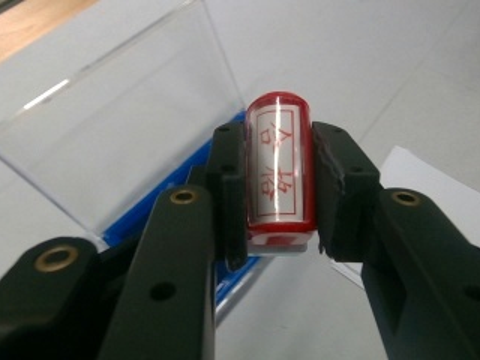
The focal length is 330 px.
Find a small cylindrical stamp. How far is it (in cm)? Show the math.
Pixel: (279, 183)
Opposite edges: (277, 92), (282, 246)
Size in the image = √((282 - 277)² + (246 - 92)²) = 154 px
Physical size ≈ 5.0 cm
Depth = focal length · physical size / size in the image = 330 · 5.0 / 154 = 10.7 cm
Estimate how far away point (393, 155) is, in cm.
24.3
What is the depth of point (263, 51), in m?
0.295
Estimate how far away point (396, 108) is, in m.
0.264
